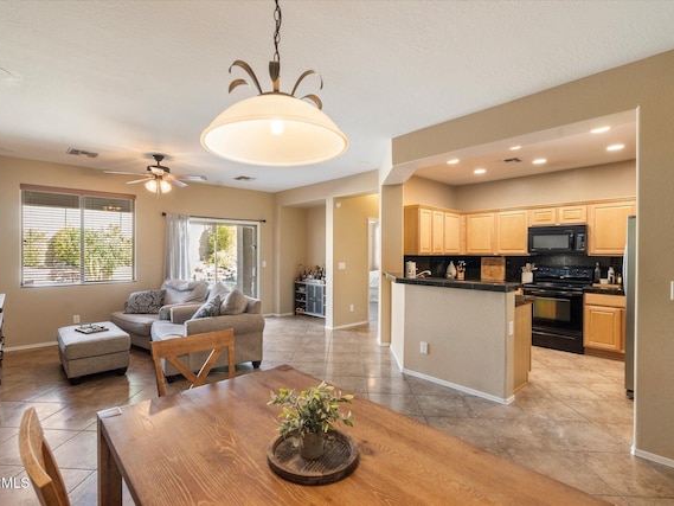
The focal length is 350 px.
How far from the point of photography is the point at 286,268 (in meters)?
7.60

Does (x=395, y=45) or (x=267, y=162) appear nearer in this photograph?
(x=267, y=162)

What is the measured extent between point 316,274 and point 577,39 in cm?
587

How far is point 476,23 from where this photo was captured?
6.68ft

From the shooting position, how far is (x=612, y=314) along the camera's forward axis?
4.67 metres

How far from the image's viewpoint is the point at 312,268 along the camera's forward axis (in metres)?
7.87

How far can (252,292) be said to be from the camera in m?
7.51

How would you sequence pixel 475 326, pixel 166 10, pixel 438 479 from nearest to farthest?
pixel 438 479, pixel 166 10, pixel 475 326

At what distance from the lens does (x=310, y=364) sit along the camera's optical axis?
4.33 metres

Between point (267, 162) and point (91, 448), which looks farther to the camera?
point (91, 448)

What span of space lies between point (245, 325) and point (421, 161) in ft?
8.89

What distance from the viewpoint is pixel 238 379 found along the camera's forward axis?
1792 millimetres

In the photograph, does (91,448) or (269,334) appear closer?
(91,448)

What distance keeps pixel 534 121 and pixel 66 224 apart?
6.16m

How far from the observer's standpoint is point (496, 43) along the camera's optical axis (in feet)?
7.31

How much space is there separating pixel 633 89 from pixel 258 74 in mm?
2605

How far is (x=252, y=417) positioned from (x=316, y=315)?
5.99 m

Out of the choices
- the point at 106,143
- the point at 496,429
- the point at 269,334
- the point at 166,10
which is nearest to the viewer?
the point at 166,10

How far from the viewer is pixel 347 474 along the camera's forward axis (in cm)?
104

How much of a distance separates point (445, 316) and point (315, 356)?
1903mm

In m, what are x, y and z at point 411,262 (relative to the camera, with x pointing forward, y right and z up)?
(5.75, 1.21, -0.16)

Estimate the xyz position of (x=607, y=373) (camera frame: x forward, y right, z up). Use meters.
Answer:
(4.15, 3.11, -1.40)

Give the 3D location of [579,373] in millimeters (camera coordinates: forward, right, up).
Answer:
(4126, 2792, -1395)
